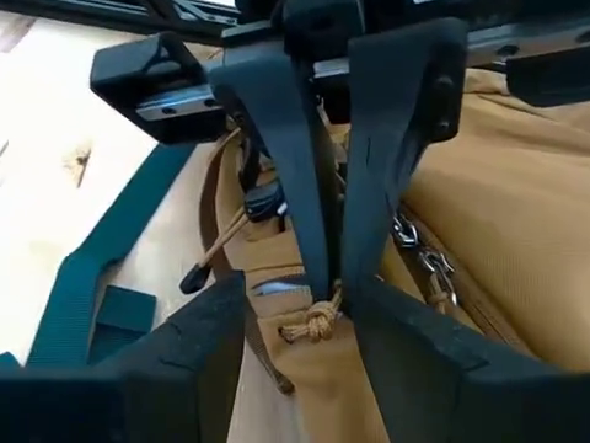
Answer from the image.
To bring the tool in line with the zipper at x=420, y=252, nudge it right.
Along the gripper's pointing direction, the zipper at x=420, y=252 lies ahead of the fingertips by 5 cm.
